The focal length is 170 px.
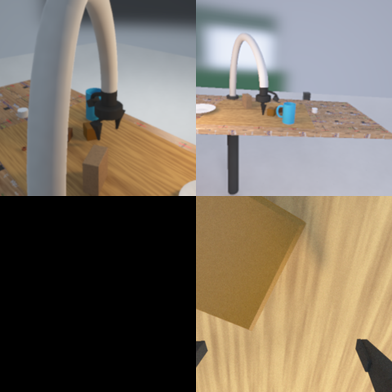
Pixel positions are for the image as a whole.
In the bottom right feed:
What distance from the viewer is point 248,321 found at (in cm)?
6.2

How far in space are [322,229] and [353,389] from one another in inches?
5.19

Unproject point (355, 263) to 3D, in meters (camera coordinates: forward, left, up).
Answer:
(0.095, -0.036, 0.018)

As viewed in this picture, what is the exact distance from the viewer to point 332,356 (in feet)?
0.411

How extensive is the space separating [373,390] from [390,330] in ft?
0.207

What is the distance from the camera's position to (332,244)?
91 millimetres

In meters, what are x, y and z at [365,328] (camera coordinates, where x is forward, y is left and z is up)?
(0.114, -0.050, -0.024)

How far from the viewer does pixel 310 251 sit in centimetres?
9.3

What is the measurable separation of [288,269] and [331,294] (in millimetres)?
31

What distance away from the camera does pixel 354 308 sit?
10.8 cm

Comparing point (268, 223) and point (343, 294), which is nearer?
point (268, 223)

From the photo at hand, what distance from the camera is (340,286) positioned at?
10.1 cm

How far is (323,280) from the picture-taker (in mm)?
100

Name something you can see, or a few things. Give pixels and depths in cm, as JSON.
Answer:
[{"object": "block", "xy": [228, 252], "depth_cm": 5.1}]

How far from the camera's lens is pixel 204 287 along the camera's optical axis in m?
0.057

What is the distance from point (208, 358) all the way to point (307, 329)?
7.8 cm

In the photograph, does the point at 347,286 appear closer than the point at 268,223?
No
